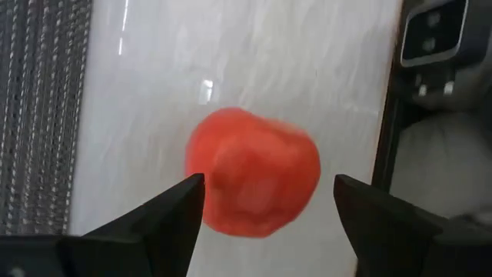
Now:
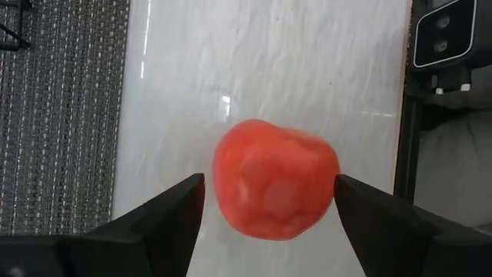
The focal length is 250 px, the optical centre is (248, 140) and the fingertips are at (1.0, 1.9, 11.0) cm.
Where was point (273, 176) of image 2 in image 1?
[250, 171]
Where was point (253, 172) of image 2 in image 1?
[228, 166]
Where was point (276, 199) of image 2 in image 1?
[251, 195]
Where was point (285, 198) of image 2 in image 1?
[261, 194]
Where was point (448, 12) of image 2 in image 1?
[439, 10]
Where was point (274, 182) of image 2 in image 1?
[250, 177]
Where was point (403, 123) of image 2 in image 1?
[385, 120]
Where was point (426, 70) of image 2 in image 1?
[411, 68]
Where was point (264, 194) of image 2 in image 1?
[239, 189]
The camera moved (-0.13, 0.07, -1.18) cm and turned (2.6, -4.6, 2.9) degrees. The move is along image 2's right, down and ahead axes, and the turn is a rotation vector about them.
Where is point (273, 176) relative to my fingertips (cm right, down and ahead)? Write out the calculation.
In image 1: (250, 171)
Lens distortion: small
Without the rotation = (250, 171) rotated by (-2.6, 4.6, -2.9) degrees = (272, 182)
Shift in y = 182 - 176 = 6 px, too small to triangulate
Depth by eye: about 11.9 cm
Right of the camera = (x - centre x) * depth / focal length = (273 - 248) * 11.9 / 250 = 1.2 cm
Down from the camera = (y - centre y) * depth / focal length = (176 - 140) * 11.9 / 250 = 1.7 cm
From the fingertips = (right, down, depth) - fingertips = (1.2, 1.7, 11.9) - (1.0, 1.9, 11.0) = (0.2, -0.2, 0.9) cm
Between the fingers? maybe
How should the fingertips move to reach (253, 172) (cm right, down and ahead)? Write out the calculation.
In image 1: (228, 166)
Lens distortion: small
Without the rotation = (228, 166) rotated by (-2.6, 4.6, -2.9) degrees = (250, 178)
Shift in y = 178 - 172 = 6 px, too small to triangulate
Depth by eye: about 11.8 cm
Right of the camera = (x - centre x) * depth / focal length = (253 - 248) * 11.8 / 250 = 0.2 cm
Down from the camera = (y - centre y) * depth / focal length = (172 - 140) * 11.8 / 250 = 1.5 cm
From the fingertips = (right, down, depth) - fingertips = (0.2, 1.5, 11.8) - (1.0, 1.9, 11.0) = (-0.8, -0.4, 0.8) cm
Between the fingers? maybe
